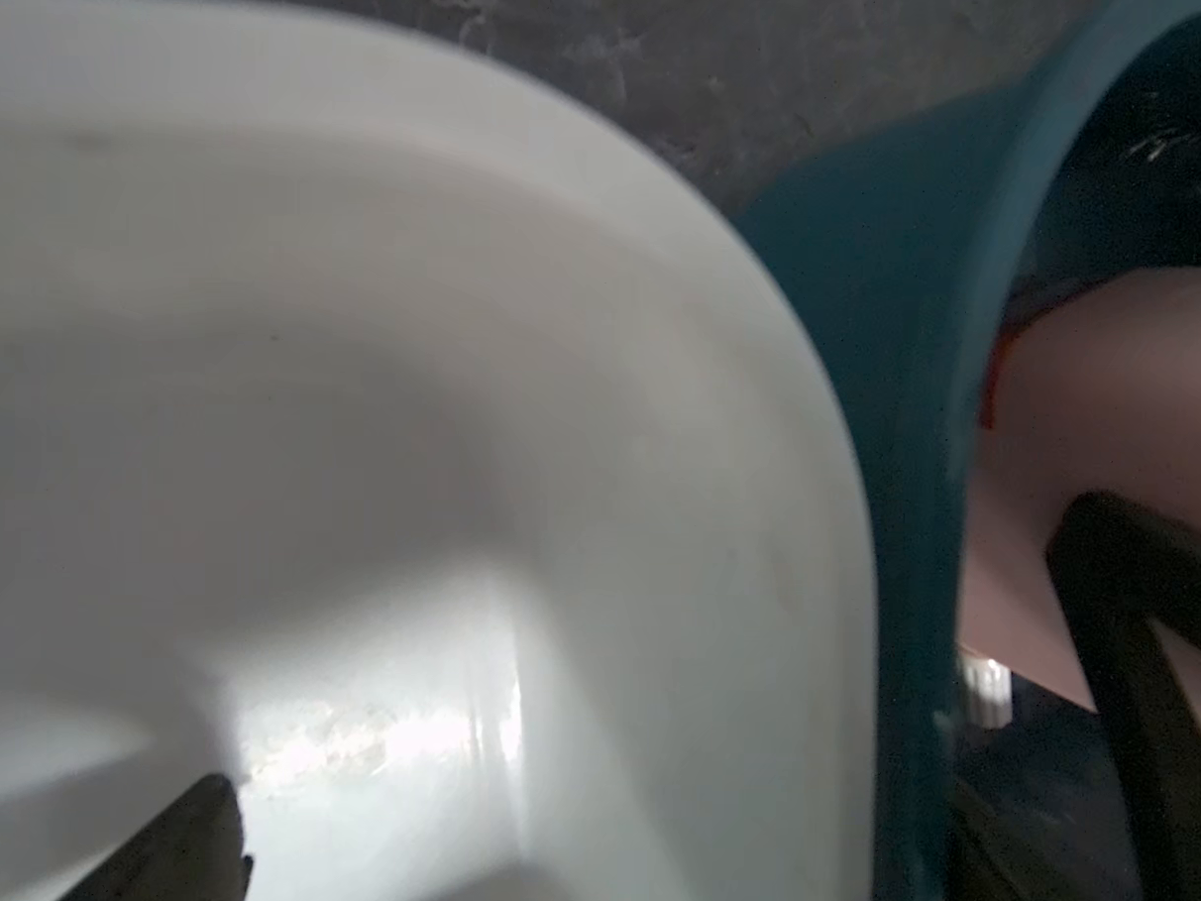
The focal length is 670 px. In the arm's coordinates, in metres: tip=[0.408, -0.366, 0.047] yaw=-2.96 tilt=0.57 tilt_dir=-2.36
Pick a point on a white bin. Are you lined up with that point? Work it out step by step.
White bin: at (200, 395)
Where the gripper would land: (492, 719)
Gap right in the picture ≈ -0.041 m
Gap up in the picture ≈ 0.056 m
Picture right, in the arm's axes = (cos(yaw), sin(yaw)) = (cos(-2.96), sin(-2.96)) = (-0.984, -0.181)
Picture up, in the arm's axes = (-sin(yaw), cos(yaw)) = (0.181, -0.984)
Move = gap right × picture right + gap up × picture up = -0.041 × (-0.984, -0.181) + 0.056 × (0.181, -0.984) = (0.050, -0.048) m
Target = tip + move = (0.408, -0.366) + (0.050, -0.048) = (0.458, -0.414) m
Length of the move = √(0.050² + (-0.048)²) = 0.069 m
Lined up (within 0.02 m)? 0.069 ≥ 0.02, so no
